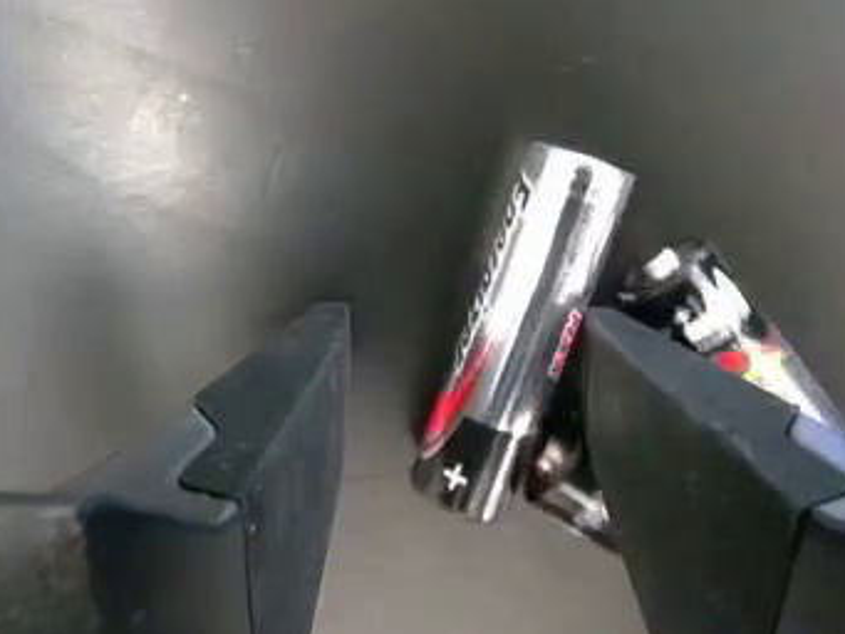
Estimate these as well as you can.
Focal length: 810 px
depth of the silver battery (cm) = 10.6
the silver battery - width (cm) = 1.4
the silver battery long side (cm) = 5.0
